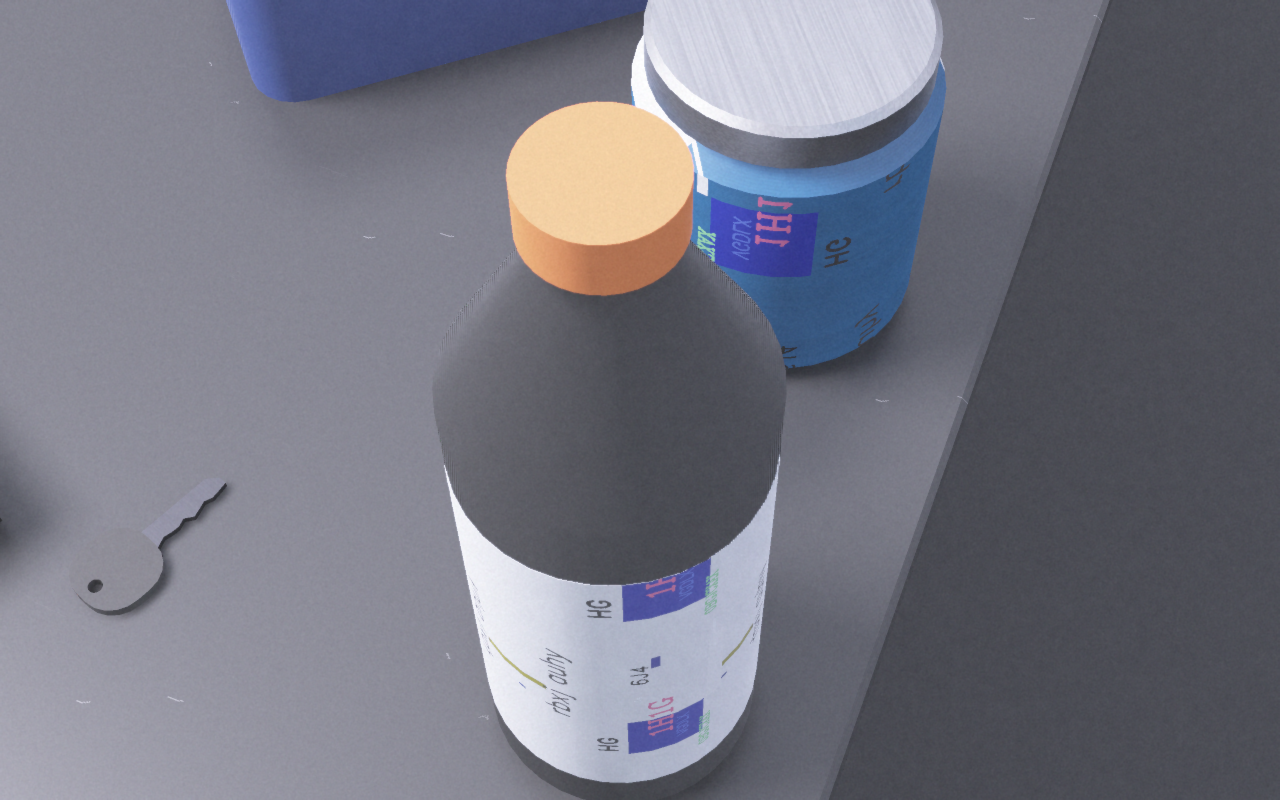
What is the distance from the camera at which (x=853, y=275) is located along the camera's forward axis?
0.45m

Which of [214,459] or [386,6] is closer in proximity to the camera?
[214,459]

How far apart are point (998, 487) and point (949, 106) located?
0.65 m

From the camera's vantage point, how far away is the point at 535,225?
0.27 m

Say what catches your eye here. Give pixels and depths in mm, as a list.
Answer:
- jar (803, 150): 411 mm
- key (134, 556): 456 mm

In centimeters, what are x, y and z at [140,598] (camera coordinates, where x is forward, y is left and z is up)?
(45.0, 13.1, -5.2)

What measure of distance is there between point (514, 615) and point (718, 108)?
137 millimetres

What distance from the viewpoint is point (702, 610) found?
0.34m

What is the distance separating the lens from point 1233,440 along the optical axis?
1180 millimetres

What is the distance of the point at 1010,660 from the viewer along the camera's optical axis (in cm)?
109.2

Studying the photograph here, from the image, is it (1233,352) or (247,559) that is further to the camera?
(1233,352)

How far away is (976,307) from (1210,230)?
85.1 centimetres

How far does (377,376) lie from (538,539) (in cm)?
19.0

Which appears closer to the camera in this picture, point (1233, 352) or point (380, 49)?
point (380, 49)

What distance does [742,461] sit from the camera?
12.20 inches

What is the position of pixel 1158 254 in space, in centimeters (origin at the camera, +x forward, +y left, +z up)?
(126.9, -38.4, 10.8)

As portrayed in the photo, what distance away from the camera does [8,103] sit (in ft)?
1.80

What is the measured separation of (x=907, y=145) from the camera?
427 millimetres
